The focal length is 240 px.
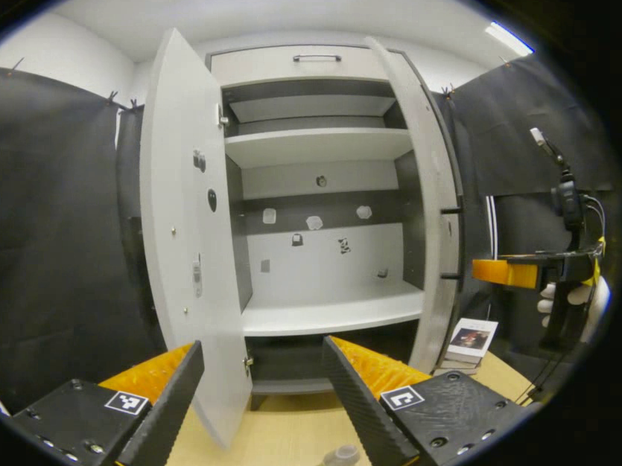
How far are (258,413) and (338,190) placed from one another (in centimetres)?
76.7

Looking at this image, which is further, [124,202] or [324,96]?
[124,202]

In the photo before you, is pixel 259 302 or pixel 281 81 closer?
pixel 281 81

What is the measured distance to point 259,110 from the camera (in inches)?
22.38

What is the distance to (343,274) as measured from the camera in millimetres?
704

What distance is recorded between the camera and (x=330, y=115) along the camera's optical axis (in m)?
0.668

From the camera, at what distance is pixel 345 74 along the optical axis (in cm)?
42.0

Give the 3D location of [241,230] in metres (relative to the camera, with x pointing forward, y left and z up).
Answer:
(0.583, 0.174, 0.008)

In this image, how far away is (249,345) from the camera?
0.466 meters

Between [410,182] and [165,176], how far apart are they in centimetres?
60.5

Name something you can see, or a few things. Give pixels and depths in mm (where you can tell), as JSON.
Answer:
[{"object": "cabinet", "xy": [320, 145], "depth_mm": 524}, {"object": "wooden table", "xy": [272, 442]}]

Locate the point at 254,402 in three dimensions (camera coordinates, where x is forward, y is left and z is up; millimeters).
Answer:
(470, 121, -514)

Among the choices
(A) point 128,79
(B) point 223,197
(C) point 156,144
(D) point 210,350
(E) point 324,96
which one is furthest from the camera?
(A) point 128,79

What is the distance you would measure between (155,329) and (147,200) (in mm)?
1181

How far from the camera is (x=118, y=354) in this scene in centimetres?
64.7

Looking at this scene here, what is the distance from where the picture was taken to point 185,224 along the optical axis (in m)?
0.233

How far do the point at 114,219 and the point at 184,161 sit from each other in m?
0.881

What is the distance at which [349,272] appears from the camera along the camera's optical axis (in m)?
0.706
